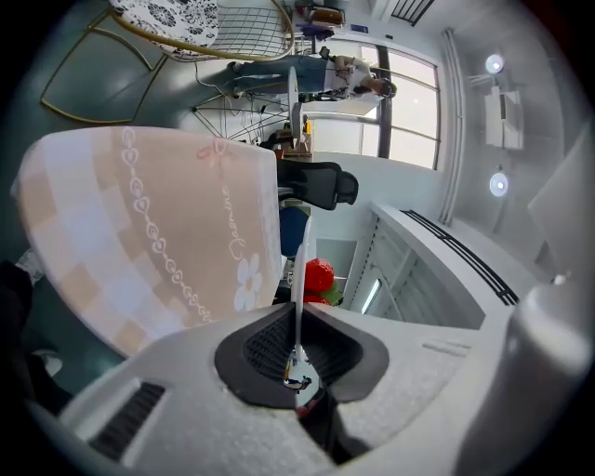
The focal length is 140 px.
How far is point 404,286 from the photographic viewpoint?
2298 millimetres

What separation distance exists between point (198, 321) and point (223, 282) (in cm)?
9.1

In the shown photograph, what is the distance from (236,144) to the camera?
0.25 meters

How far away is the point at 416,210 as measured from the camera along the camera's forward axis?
136.76 inches

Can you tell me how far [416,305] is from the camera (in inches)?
73.65

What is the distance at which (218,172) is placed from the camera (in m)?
0.22

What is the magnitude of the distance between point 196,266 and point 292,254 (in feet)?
3.38

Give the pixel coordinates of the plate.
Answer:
(298,264)

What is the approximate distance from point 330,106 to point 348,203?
9.180ft

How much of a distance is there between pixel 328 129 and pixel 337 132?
0.875ft

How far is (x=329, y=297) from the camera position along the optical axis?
0.12m

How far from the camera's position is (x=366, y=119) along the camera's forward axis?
2.93m

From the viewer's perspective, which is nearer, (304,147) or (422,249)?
(422,249)

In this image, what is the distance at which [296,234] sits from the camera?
1220 mm

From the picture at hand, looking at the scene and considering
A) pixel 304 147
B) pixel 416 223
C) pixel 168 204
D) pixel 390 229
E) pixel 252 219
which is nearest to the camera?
pixel 168 204

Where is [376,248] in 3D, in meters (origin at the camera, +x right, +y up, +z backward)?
(2.342, -0.390, -3.883)

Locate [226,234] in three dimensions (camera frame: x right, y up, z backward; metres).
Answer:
(-0.144, 0.002, -0.265)

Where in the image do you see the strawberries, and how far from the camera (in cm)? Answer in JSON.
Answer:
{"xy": [318, 274], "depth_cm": 12.0}

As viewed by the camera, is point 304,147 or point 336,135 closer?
point 304,147
